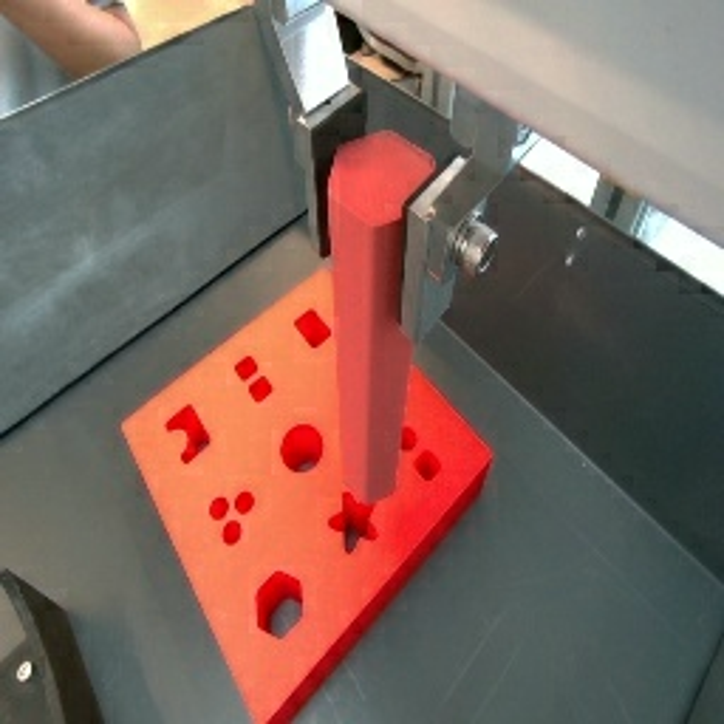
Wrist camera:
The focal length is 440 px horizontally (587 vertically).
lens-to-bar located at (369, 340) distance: 5.7in
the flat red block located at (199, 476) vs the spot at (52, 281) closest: the flat red block located at (199, 476)
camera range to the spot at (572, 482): 15.7in
